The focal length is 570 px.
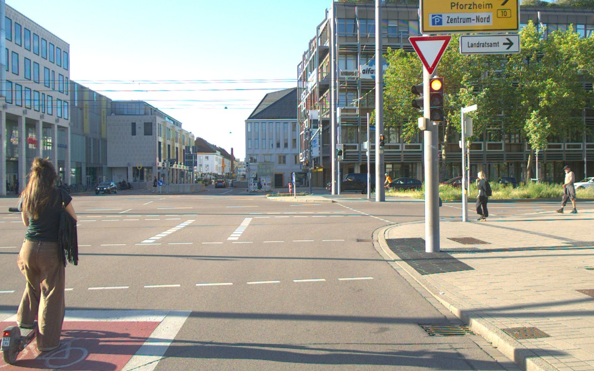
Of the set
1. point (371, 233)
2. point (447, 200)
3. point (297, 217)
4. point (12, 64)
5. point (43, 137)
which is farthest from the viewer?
point (43, 137)

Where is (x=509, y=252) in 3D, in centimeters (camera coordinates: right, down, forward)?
(398, 120, 1067)

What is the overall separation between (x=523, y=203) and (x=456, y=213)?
6.83 meters

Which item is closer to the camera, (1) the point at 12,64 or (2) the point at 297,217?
(2) the point at 297,217

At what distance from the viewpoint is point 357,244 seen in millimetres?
12604

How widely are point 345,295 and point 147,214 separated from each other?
51.5ft

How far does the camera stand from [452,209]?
24.2 meters

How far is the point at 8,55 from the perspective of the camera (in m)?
67.5

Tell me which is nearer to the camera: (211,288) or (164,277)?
(211,288)

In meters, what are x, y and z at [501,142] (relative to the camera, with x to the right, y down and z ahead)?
(24.59, -4.87, 68.44)

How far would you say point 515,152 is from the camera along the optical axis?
2655 inches

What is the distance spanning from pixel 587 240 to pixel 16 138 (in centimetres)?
6983

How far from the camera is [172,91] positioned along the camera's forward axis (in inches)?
1430

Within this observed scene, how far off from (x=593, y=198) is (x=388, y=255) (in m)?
23.6

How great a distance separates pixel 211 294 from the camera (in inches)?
295

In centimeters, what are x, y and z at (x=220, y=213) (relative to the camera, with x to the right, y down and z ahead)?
(-297, 104, 2226)

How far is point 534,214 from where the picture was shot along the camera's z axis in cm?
2083

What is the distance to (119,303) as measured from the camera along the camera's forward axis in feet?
22.5

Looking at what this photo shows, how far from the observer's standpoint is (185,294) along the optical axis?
7441mm

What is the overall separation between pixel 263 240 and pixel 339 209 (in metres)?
11.1

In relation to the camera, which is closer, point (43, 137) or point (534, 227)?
point (534, 227)

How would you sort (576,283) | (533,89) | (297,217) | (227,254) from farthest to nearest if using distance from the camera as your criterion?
(533,89) > (297,217) > (227,254) > (576,283)

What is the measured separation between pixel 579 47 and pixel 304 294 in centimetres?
5664
